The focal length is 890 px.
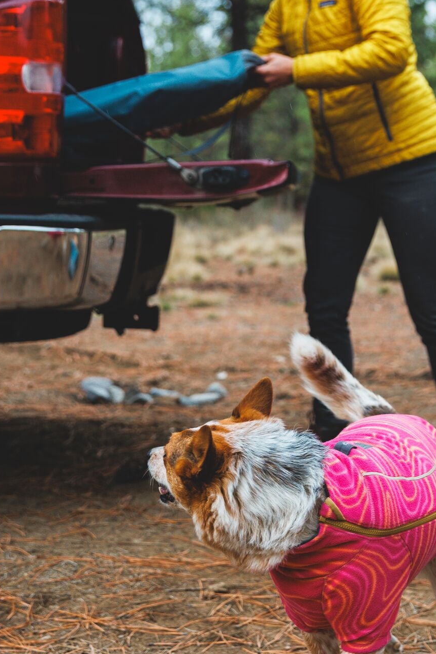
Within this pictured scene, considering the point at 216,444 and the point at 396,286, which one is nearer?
the point at 216,444

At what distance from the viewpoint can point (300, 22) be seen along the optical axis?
360cm

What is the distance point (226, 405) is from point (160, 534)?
5.66 ft

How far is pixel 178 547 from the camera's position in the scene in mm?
3390

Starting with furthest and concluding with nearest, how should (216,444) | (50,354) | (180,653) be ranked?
(50,354) > (180,653) > (216,444)

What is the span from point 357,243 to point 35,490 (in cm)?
175

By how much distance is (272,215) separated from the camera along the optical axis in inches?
762

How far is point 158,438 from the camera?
4542 mm

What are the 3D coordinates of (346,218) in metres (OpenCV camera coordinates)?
(0.53, -0.45, 3.63)

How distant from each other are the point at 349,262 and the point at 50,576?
1662 millimetres

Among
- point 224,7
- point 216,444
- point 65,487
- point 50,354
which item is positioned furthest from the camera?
point 224,7

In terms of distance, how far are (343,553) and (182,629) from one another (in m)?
1.00

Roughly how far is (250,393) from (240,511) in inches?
13.9

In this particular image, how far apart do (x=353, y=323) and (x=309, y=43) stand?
529cm

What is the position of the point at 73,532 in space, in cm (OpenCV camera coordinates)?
(-55, 78, 348)

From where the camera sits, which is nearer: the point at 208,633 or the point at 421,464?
the point at 421,464

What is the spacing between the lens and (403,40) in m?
3.26

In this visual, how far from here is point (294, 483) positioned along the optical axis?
1946 mm

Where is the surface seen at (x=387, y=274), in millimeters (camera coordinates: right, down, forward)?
(2240, -696, 11633)

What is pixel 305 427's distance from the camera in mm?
4530

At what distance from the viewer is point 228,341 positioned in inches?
293

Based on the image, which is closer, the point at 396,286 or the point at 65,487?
the point at 65,487

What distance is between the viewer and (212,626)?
2.78 meters
